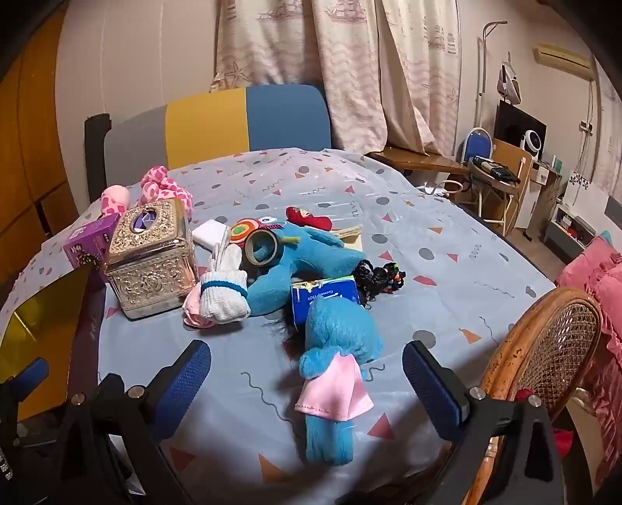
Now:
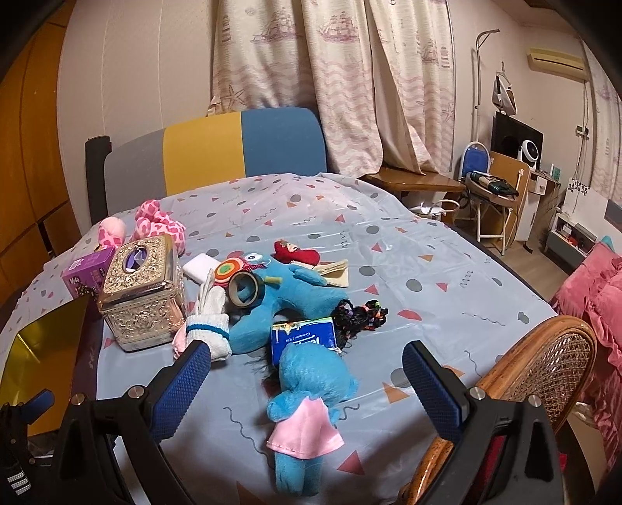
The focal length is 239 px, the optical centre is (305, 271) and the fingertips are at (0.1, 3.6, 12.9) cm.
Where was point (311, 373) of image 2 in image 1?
[344, 325]
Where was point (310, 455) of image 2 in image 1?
[344, 417]
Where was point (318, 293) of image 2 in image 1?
[337, 254]
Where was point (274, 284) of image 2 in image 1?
[291, 244]
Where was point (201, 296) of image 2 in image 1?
[217, 254]
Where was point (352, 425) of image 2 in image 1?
[379, 387]
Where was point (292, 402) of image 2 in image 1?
[323, 358]
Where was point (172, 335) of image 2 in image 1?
[181, 300]
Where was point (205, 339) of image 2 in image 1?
[222, 298]
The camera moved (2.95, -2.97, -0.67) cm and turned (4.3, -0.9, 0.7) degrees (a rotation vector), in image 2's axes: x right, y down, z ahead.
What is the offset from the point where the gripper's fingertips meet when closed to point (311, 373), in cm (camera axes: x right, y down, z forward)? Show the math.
In image 1: (344, 325)
Lens distortion: small
With the camera's turn undone = (344, 325) rotated by (-4.3, 0.9, -0.7) degrees = (349, 344)
Shift in x = 349 - 311 = 38 px
Pixels from centre = 349 - 305 = 44 px
Depth = (focal length × move right - pixels from centre × move ahead) / shift = (239 × 2.95 - 44 × (-0.67)) / 38 = (705.05 - (-29.48)) / 38 = 734.53 / 38 = 19.3 cm
Right of the camera ≈ 0.5 cm
Down from the camera ≈ 8.8 cm
Offset = (right, down, depth) - fingertips = (0.5, 8.8, 19.3) - (0.1, 3.6, 12.9) = (0.4, 5.2, 6.4) cm
Between the fingers? no
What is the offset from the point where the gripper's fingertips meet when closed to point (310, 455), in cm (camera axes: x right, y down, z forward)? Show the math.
In image 1: (344, 417)
Lens distortion: too large to triangulate
Depth ≈ 15.5 cm
Right of the camera ≈ 0.4 cm
Down from the camera ≈ 15.2 cm
Offset = (right, down, depth) - fingertips = (0.4, 15.2, 15.5) - (0.1, 3.6, 12.9) = (0.3, 11.6, 2.6) cm
Between the fingers? no
